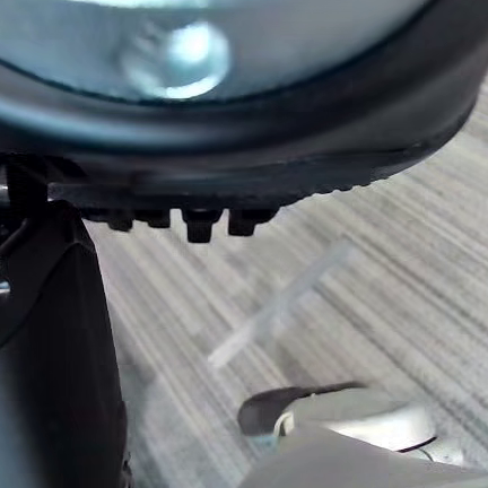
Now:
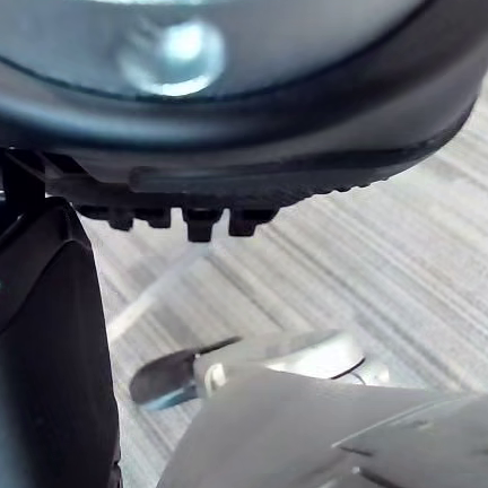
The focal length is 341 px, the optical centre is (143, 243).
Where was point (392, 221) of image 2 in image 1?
out of view
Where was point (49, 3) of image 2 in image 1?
moved
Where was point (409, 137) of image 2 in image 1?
on the gripper
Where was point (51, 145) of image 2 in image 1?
on the gripper
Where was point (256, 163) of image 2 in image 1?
on the gripper
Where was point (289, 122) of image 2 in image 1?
on the gripper
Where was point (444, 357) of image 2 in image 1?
out of view
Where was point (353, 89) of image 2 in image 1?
on the gripper
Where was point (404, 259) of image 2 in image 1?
out of view
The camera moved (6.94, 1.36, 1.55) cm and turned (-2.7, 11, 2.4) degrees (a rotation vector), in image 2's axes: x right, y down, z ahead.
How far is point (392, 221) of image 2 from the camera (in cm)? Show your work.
Same point in image 1: out of view, so can't triangulate
Depth ≈ 58.2 cm
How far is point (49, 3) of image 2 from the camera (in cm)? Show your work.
Same point in image 1: it moved, so can't triangulate
Depth ≈ 4.3 cm
